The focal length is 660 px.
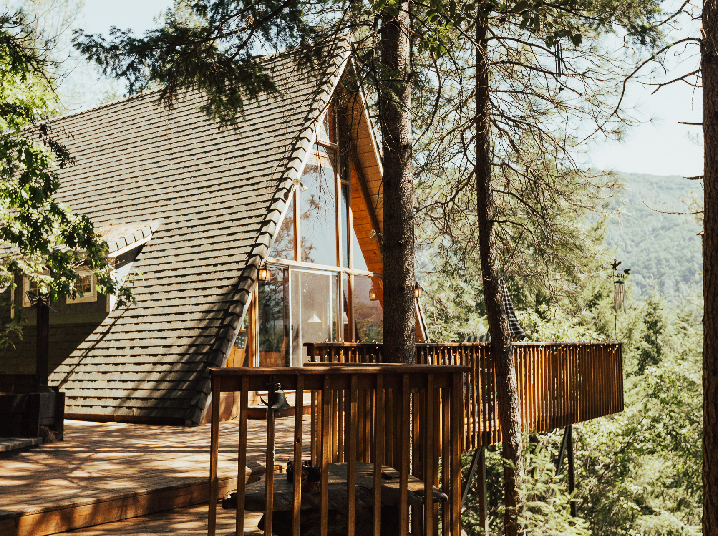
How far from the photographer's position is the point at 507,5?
573cm

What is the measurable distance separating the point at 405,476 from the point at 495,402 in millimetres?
4965

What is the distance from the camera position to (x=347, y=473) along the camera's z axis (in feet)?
12.5

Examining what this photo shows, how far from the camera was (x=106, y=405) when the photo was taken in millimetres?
8906

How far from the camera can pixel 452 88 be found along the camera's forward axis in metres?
8.91

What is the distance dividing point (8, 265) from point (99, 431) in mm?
2249

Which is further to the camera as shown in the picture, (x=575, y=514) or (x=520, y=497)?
(x=575, y=514)

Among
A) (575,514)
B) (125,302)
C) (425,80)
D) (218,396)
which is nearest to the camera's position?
(218,396)

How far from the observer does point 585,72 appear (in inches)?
292

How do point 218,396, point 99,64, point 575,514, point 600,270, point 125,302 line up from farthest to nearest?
point 600,270, point 575,514, point 125,302, point 99,64, point 218,396

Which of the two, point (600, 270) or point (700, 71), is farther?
point (600, 270)

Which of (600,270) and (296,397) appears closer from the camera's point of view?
(296,397)

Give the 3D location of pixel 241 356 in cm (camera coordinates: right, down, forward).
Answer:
(-175, 131, 979)

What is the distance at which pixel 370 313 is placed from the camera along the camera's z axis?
491 inches

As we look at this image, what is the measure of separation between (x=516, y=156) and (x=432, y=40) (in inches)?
131

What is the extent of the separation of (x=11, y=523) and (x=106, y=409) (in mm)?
5006

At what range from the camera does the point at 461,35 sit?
24.1ft

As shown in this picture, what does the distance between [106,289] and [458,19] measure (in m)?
5.55

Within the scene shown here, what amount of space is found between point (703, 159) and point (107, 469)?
280 inches

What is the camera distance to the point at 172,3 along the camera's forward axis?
22.4 ft

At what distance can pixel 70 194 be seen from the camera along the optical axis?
40.7ft

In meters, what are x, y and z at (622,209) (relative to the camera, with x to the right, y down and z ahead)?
(3.52, -0.79, 9.01)

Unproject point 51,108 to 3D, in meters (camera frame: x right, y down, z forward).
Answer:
(-5.49, -2.86, 11.67)
